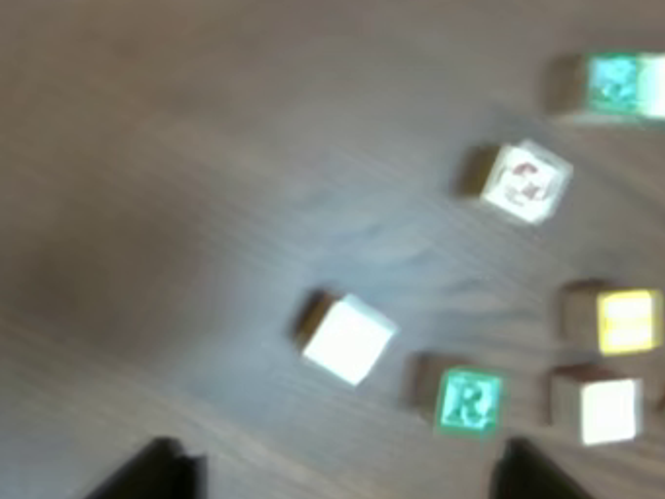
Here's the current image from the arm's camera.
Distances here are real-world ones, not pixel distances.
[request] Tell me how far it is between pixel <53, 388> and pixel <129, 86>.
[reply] I get 14.5 centimeters.
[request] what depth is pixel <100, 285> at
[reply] Maybe 29.4 centimeters.
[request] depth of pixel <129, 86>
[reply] Roughly 29.3 centimeters.
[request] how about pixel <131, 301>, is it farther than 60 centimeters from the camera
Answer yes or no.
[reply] No
